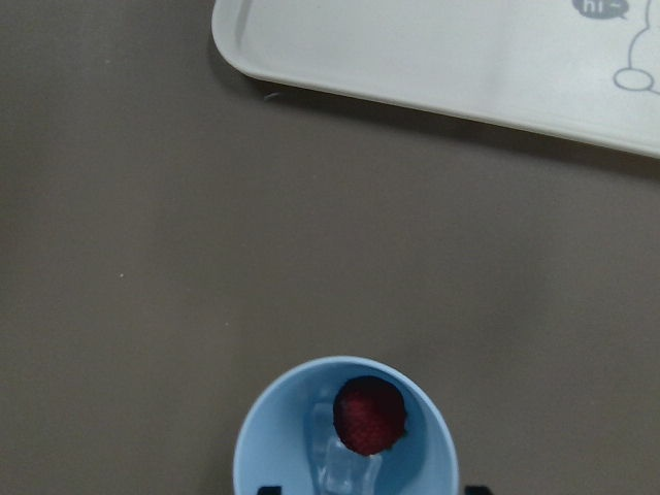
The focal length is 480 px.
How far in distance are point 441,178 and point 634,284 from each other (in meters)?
0.108

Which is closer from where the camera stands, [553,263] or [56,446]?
[553,263]

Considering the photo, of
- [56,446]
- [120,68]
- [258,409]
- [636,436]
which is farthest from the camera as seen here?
[120,68]

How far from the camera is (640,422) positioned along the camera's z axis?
22.7 cm

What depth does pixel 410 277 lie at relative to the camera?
24.9 centimetres

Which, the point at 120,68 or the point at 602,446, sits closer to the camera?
the point at 602,446

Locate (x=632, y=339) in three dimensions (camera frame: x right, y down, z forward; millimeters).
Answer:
(147, 46, 232)

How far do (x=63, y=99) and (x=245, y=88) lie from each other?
11.4 centimetres

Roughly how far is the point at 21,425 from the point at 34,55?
0.222 metres

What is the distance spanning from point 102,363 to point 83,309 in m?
0.033

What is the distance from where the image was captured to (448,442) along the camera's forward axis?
16.2 centimetres

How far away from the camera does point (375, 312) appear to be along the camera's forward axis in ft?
0.817

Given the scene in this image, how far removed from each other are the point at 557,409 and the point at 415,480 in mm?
82

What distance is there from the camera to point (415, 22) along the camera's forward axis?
10.36 inches

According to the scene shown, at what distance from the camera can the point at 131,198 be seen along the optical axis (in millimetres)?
274

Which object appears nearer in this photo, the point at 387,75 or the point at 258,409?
the point at 258,409

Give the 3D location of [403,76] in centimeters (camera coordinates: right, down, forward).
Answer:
(4.0, -9.2, 26.0)

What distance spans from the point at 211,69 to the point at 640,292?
258mm

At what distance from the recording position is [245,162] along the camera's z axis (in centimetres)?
26.8

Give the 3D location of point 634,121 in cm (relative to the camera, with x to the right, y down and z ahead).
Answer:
(15.4, -6.3, 24.1)

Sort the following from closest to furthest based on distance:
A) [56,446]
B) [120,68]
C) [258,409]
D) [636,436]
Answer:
[258,409]
[636,436]
[56,446]
[120,68]

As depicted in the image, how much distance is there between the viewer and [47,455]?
26.3 cm

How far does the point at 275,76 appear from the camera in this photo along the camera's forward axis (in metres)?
0.262
